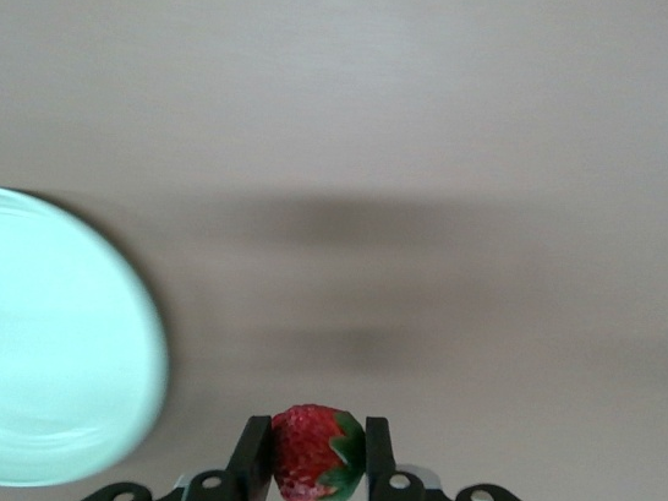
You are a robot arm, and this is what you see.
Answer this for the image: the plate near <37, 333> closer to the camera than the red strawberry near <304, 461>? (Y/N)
N
